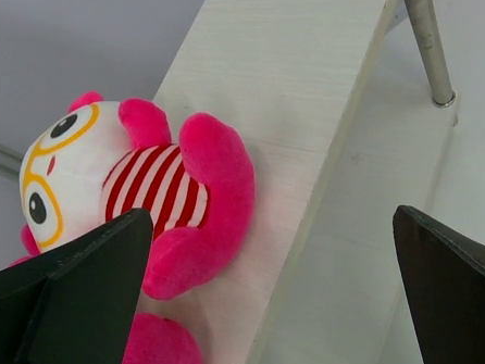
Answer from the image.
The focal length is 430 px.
Checking alignment with the top board seen at (x=316, y=65): does the arm go left or right?
Right

How far does the arm still need to advance before the fingertips are even with the top board seen at (x=316, y=65) (meters)?
0.187 metres

